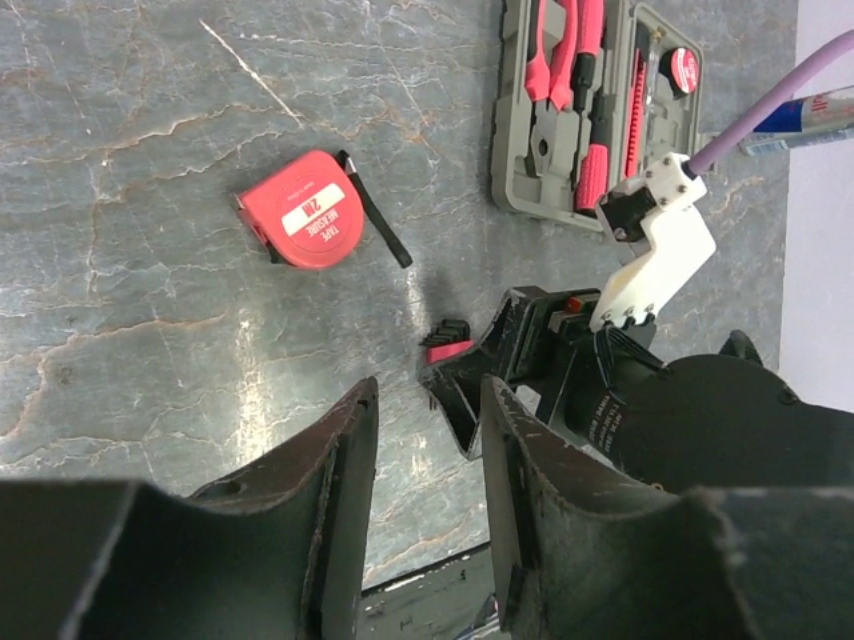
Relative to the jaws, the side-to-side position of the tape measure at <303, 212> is 6.7cm left.
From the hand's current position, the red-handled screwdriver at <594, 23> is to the right.
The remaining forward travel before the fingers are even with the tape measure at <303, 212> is 14.3cm.
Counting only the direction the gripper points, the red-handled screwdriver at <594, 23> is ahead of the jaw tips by 35.7cm.
